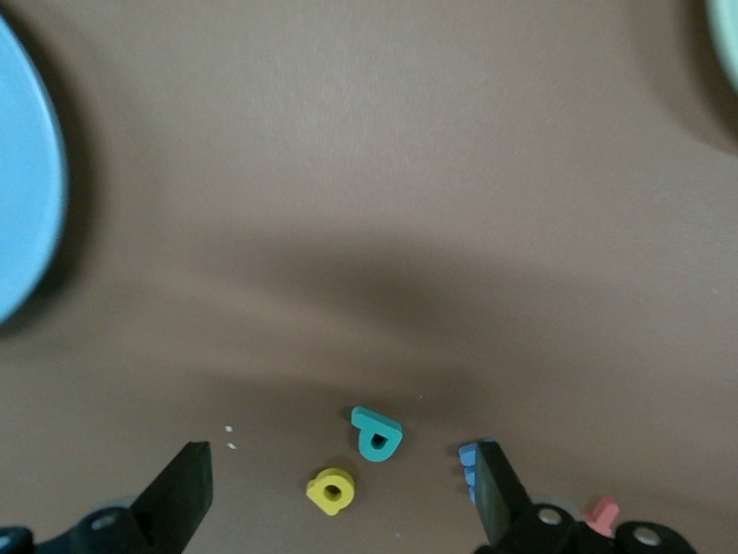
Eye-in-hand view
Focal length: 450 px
1. How much lateral travel brings the tool tip in line with the blue plate located at (31, 147)? Give it in millimeters.
left by 154 millimetres
2. Along the approach axis, how far is the blue plate located at (31, 147) ahead of the jaws? Give it in millimeters.
roughly 59 millimetres
3. Relative to the claw's center line in the wrist camera, how far up or down is the blue plate located at (31, 147)? Give it in millimeters.
up by 122 millimetres
